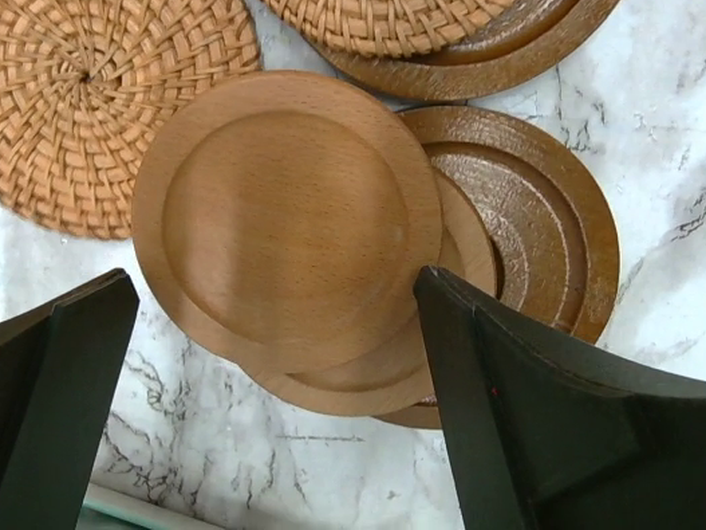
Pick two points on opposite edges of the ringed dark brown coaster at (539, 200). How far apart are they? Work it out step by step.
True size ≈ 8.3 cm
Edges: (476, 108), (599, 334)
Size in the image = √((599 − 476)² + (334 − 108)²) = 257 px
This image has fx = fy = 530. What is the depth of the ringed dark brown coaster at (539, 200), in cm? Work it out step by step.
Depth = focal length × true size / size in the image = 530 × 8.3 / 257 = 17.1 cm
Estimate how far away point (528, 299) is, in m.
0.17
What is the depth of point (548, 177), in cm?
15.8
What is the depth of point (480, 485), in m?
0.10
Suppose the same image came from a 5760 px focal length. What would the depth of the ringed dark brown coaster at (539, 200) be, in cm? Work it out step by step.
Depth = focal length × true size / size in the image = 5760 × 8.3 / 257 = 186.0 cm
